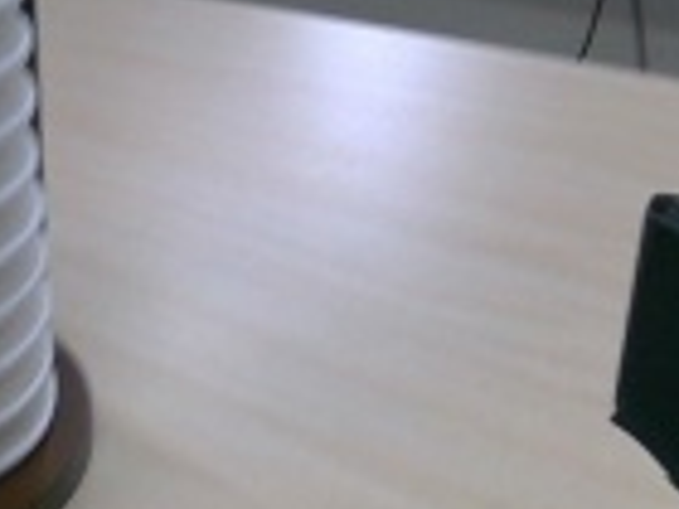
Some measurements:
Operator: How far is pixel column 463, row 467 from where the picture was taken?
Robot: ~27.2 centimetres
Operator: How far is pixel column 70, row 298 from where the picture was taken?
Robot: ~32.6 centimetres
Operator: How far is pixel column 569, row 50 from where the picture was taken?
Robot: ~157.6 centimetres
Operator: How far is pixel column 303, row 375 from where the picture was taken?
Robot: ~30.0 centimetres
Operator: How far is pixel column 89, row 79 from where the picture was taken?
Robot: ~49.2 centimetres
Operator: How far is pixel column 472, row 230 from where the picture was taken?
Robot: ~37.8 centimetres
